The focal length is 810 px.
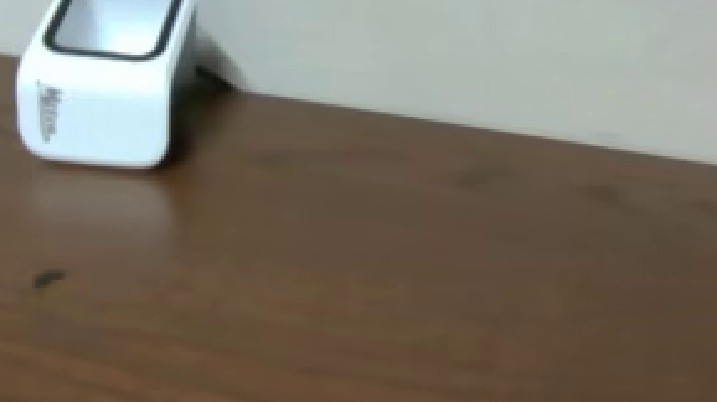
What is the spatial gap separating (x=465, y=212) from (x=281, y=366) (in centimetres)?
17.9

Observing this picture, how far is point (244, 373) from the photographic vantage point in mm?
355

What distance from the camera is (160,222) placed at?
457 mm

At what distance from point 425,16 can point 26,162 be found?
27.7 cm

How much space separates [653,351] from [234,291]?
21.0 centimetres

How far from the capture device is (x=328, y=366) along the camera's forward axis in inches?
14.23

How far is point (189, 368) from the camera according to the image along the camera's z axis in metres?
0.355

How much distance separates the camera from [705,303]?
424 millimetres

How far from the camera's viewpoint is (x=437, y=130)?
59.3 centimetres

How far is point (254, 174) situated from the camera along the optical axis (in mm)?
514

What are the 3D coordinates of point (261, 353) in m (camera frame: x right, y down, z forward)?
(-0.043, 0.069, 0.367)

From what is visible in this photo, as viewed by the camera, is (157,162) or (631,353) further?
(157,162)

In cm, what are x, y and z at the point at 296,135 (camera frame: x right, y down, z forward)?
(-4.1, -4.5, 56.6)

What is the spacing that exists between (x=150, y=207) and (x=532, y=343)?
23.0cm

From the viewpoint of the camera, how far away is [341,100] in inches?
24.23

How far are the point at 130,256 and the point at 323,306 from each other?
0.105 meters

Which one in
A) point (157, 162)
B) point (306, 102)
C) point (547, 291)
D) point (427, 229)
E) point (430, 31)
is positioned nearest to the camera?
point (547, 291)

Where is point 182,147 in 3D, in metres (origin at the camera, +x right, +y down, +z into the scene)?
(-0.112, -0.034, 0.537)

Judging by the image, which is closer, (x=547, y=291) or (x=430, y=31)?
(x=547, y=291)

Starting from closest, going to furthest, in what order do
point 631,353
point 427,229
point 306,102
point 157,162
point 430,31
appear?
point 631,353, point 427,229, point 157,162, point 430,31, point 306,102

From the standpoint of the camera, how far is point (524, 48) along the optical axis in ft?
1.862

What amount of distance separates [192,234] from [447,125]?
23.4 centimetres

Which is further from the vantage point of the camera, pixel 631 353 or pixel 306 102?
pixel 306 102
